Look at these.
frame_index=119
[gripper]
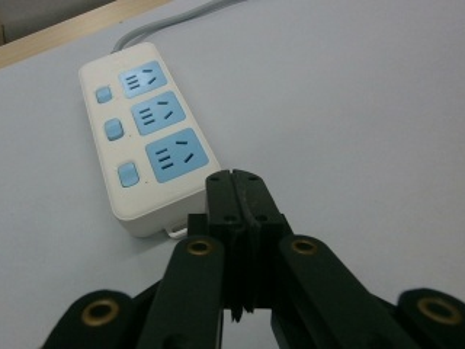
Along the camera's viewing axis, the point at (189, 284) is 6.0 centimeters out.
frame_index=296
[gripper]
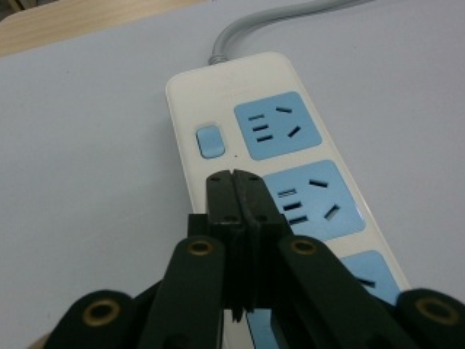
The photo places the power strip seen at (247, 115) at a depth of 15.6 centimeters.
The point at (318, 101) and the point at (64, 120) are 16.2 centimeters apart.
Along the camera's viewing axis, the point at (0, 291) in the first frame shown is 18.7 centimeters out.
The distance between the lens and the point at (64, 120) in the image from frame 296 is 19.6 centimeters.
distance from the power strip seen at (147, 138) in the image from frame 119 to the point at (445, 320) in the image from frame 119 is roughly 18.5 centimeters
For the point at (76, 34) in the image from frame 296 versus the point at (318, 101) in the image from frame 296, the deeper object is the point at (76, 34) in the image from frame 296.
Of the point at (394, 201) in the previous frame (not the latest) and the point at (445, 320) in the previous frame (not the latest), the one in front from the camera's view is the point at (445, 320) in the previous frame (not the latest).
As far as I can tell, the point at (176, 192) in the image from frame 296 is 17.0 centimeters from the camera.
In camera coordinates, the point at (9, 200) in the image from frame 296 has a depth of 17.0 centimeters.
